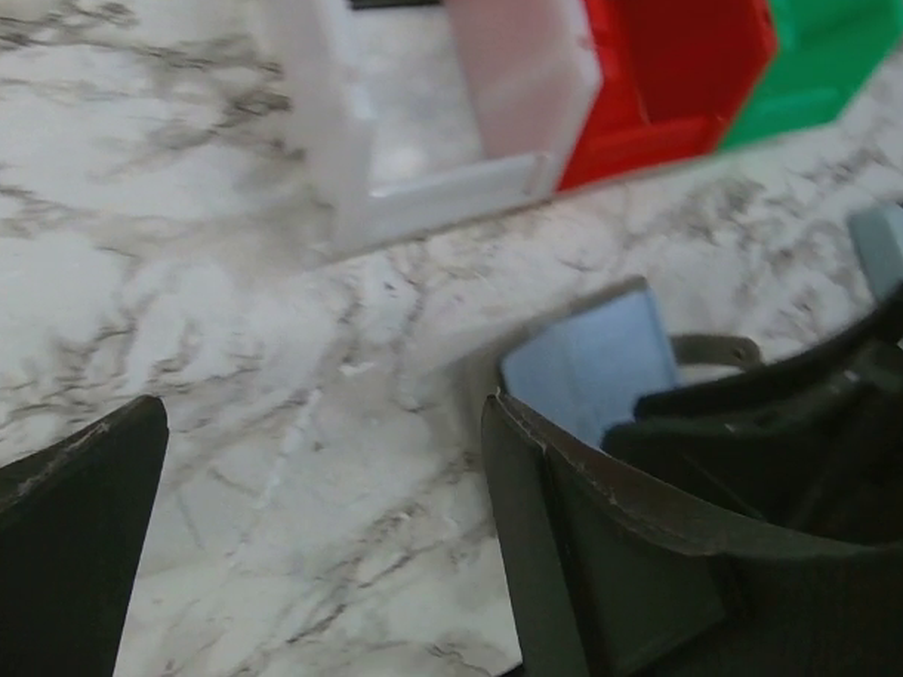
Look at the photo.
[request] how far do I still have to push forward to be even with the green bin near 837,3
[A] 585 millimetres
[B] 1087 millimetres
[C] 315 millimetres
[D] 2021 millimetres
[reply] C
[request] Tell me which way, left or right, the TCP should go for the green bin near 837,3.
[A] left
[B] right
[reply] B
